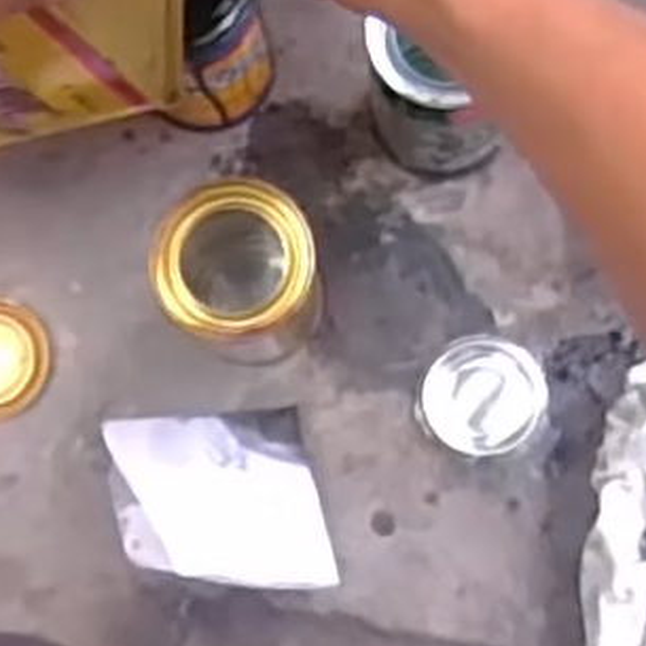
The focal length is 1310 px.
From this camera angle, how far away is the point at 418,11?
363mm

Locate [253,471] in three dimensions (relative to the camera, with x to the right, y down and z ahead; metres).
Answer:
(-0.035, 0.074, 0.657)

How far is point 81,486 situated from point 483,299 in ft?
0.77

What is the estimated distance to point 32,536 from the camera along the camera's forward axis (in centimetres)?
69.4

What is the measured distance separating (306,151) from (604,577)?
267 mm

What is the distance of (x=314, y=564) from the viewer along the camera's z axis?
0.65m

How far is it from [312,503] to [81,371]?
14.5 centimetres

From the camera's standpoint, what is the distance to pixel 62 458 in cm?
69.7

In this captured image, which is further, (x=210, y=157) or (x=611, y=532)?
(x=210, y=157)

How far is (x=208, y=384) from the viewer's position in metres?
0.70

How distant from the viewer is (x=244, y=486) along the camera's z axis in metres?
0.65

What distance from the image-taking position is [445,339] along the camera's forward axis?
70.2 centimetres

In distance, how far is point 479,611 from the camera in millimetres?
679

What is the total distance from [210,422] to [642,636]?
0.761 feet

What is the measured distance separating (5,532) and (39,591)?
3.6cm

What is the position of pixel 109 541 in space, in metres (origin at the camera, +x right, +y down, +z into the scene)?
(-0.113, 0.115, 0.693)

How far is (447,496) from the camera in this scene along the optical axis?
2.251 ft

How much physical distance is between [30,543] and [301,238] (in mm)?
239

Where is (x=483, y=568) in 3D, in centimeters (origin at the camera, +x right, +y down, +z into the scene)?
(8.1, 12.5, 68.1)
